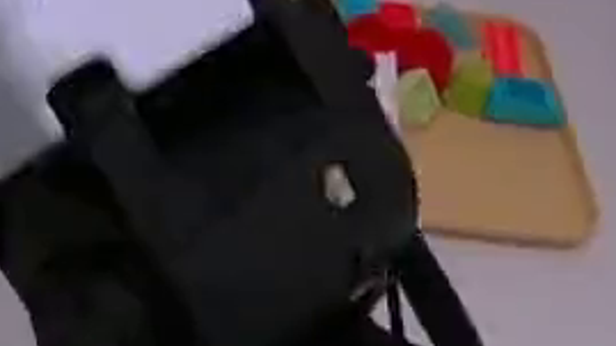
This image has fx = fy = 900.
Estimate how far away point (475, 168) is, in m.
0.658
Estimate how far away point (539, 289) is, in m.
0.589
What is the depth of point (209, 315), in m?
0.157
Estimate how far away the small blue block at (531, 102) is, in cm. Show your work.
Actual size ≈ 5.8 cm
Edges: (489, 97), (562, 107)
Size in pixels = √((562 − 489)² + (107 − 97)²) = 74 px
Depth = focal length × actual size ÷ size in pixels = 900 × 5.8 ÷ 74 = 70.5 cm
